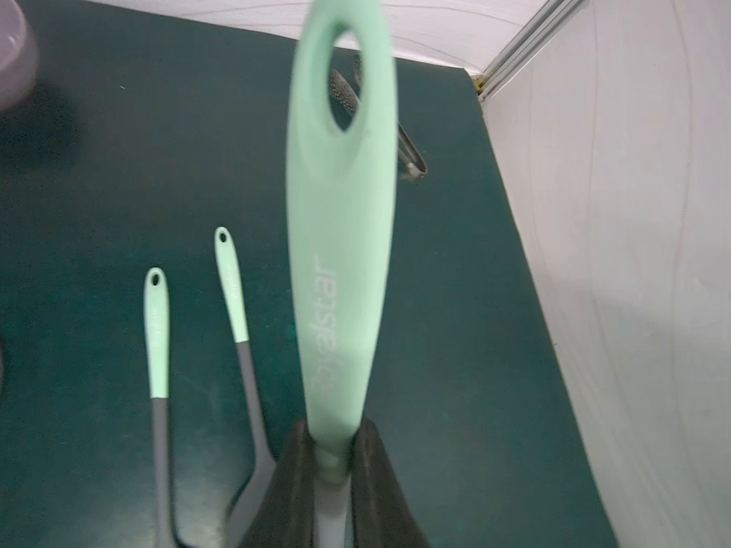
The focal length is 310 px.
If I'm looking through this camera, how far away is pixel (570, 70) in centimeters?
46.9 cm

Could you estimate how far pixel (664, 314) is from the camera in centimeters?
40.7 cm

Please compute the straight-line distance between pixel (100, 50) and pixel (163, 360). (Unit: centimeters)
32.4 cm

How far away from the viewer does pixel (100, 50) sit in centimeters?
30.2 cm

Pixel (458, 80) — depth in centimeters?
53.4 cm

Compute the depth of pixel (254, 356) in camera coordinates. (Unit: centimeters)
30.2 cm

